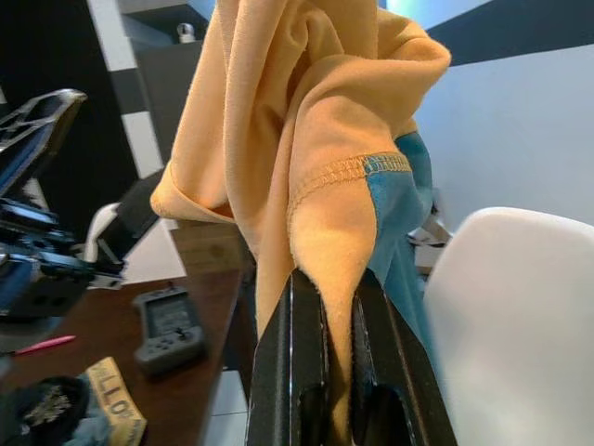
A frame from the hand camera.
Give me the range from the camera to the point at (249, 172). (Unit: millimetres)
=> That's 121mm.
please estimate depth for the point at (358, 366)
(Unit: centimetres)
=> Maybe 6.9cm.
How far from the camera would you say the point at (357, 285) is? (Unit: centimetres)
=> That's 8.0cm.
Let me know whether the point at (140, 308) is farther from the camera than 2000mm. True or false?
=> false
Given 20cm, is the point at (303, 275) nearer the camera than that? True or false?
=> true
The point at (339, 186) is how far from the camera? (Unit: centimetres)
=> Close to 9.1cm.
